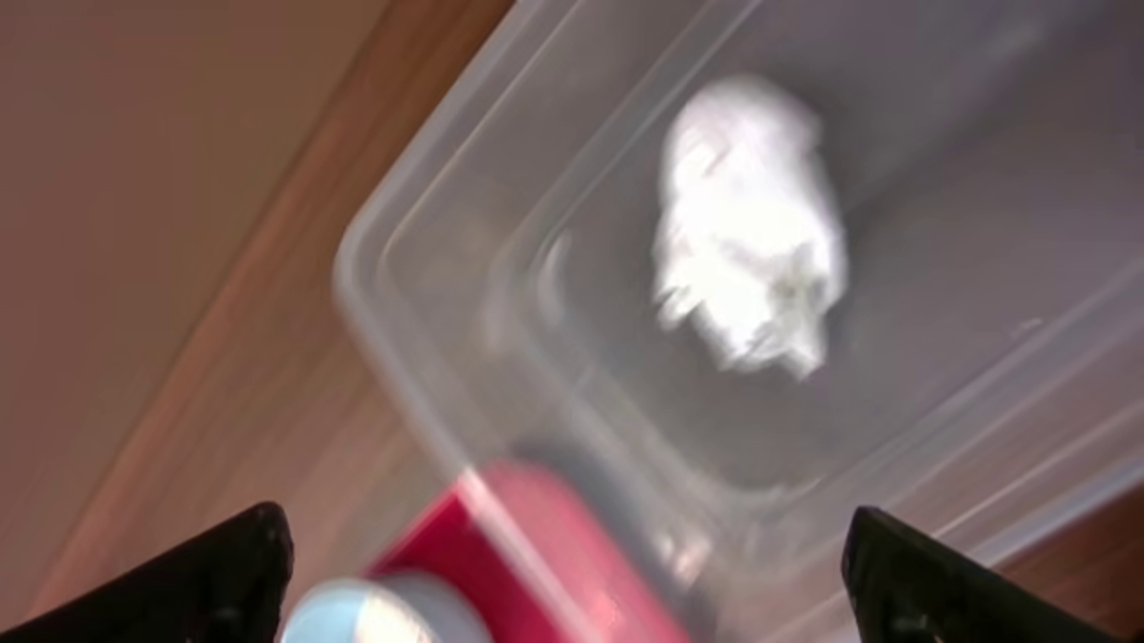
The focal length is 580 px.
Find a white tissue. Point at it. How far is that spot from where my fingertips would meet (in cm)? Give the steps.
Where the fingertips would meet: pixel (565, 533), depth ≈ 9.5 cm
White tissue: pixel (748, 252), depth ≈ 21.4 cm
Ahead = object depth − fingertip depth = 21.4 − 9.5 = 11.9 cm
Right of the fingertips ≈ 6.7 cm
Down from the fingertips ≈ -6.0 cm
Total distance = √(ahead² + right² + down²) = √(11.9² + 6.7² + (-6.0)²) = 14.9 cm
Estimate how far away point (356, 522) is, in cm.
33.5
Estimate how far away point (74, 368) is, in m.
0.353
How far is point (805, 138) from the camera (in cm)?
20.5
